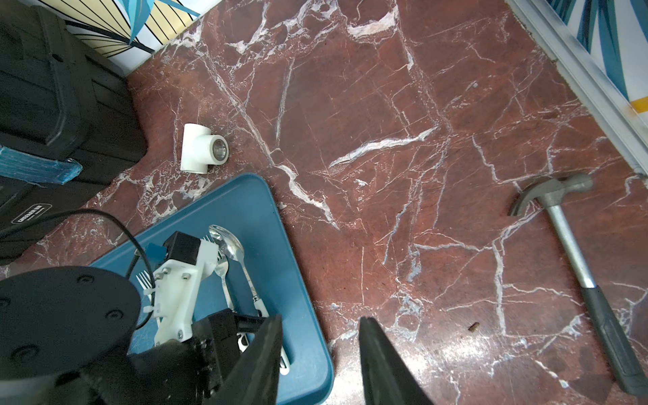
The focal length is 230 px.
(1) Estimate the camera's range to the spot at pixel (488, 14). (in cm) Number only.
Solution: 25.7
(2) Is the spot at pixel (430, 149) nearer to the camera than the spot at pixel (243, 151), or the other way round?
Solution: spot at pixel (430, 149)
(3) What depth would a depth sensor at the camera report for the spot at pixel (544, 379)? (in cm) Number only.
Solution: 20.8
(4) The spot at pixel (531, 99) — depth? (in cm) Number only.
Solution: 23.6
